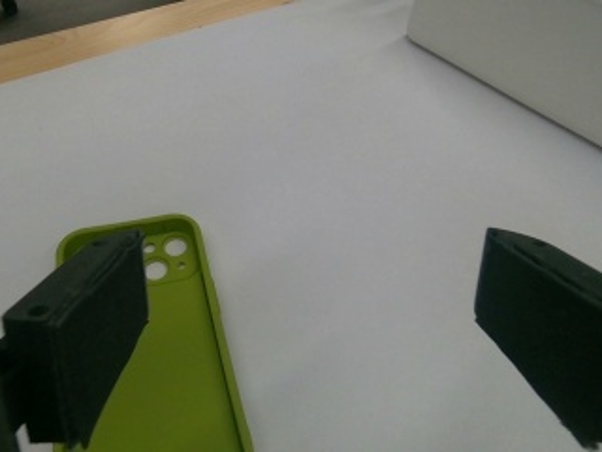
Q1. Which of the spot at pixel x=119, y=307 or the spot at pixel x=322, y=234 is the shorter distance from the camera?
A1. spot at pixel x=119, y=307

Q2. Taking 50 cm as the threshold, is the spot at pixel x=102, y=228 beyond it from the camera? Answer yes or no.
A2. No.

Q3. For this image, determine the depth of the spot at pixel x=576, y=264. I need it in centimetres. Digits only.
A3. 8.0

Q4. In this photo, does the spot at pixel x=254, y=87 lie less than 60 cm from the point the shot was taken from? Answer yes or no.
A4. Yes.

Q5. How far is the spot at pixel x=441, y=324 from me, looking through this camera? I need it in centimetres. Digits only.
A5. 22.7

